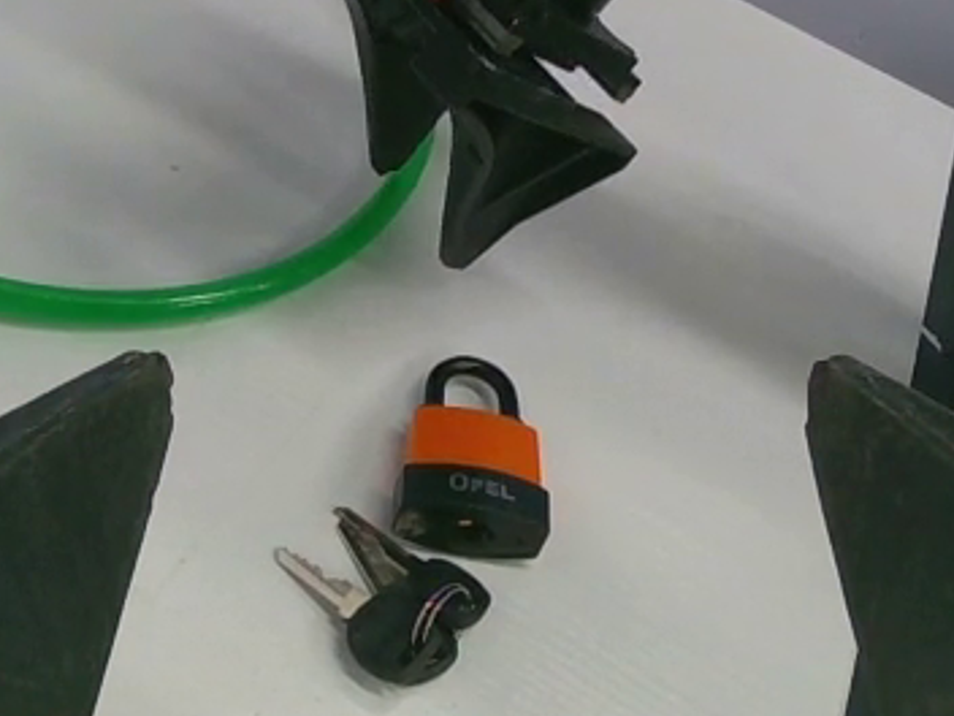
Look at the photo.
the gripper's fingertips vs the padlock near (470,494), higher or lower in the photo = Higher.
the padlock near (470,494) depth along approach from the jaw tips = 60 millimeters.
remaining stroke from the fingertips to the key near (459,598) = 31 millimeters.
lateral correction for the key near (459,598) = Left.
